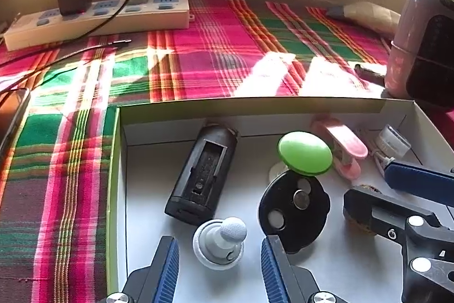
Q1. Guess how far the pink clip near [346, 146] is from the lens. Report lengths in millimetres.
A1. Around 178 mm.

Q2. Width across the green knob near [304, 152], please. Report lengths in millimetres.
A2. 33 mm or so.

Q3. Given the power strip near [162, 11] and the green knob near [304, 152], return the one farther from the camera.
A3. Looks like the power strip.

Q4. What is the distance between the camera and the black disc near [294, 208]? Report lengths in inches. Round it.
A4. It's roughly 6 in from the lens.

